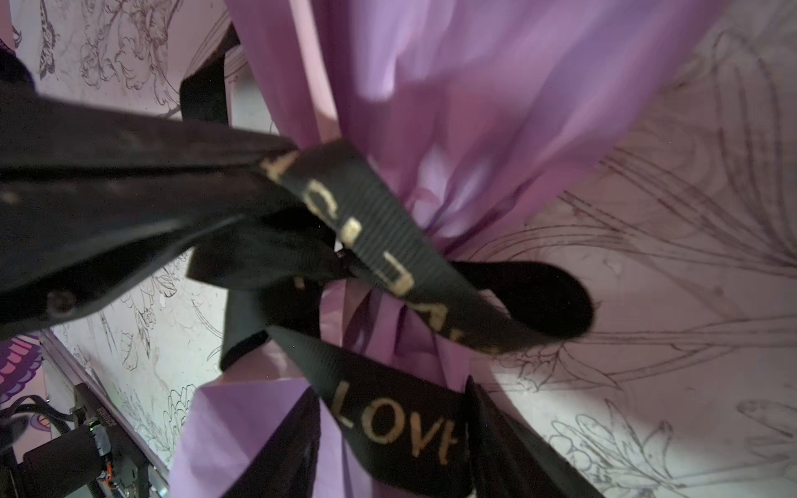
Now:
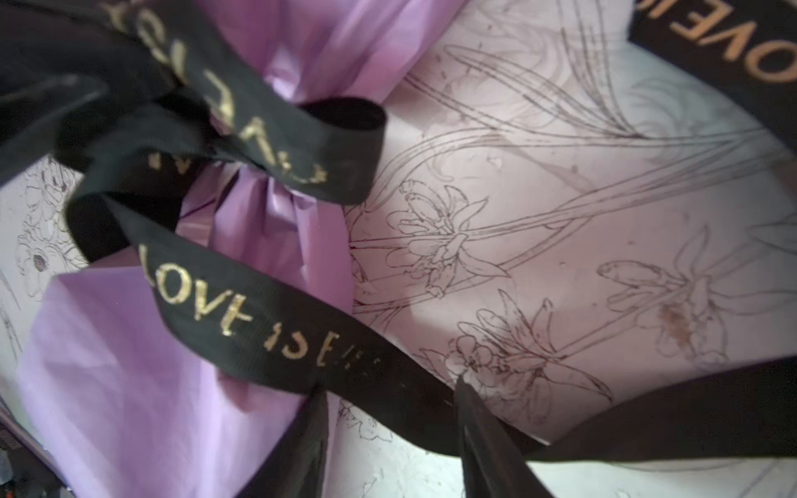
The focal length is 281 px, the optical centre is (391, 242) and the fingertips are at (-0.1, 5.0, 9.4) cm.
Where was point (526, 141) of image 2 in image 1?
[655, 250]
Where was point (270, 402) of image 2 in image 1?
out of view
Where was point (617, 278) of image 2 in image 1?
[763, 420]
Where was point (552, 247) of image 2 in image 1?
[679, 370]
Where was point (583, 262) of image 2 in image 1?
[719, 393]
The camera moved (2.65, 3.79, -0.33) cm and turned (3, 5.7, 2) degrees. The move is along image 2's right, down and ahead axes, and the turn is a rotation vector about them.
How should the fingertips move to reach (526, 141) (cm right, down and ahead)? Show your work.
Same point in image 1: (655, 250)
Lens distortion: small
With the camera's turn undone = (655, 250) rotated by (-3, -5.7, -2) degrees = (608, 255)
Disparity in y = 255 - 141 = 114 px
Pixels from centre = 255 - 242 = 13 px
Depth = (focal length × move down - pixels from centre × move ahead) / disparity = (281 × 3.79 - 13 × (-0.33)) / 114 = (1064.99 - (-4.29)) / 114 = 1069.28 / 114 = 9.4 cm
Right of the camera ≈ 4.5 cm
Down from the camera ≈ -3.1 cm
Offset = (right, down, depth) - fingertips = (4.5, -3.1, 9.4) - (-0.1, 5.0, 9.4) = (4.6, -8.1, 0.0) cm
Between the fingers? no
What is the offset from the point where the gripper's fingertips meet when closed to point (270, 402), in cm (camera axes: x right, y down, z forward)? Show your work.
Same point in image 1: out of view, so can't triangulate
Estimated depth ≈ 8.2 cm
Right of the camera ≈ -3.5 cm
Down from the camera ≈ 4.4 cm
Offset = (right, down, depth) - fingertips = (-3.5, 4.4, 8.2) - (-0.1, 5.0, 9.4) = (-3.4, -0.6, -1.2) cm
Between the fingers? maybe
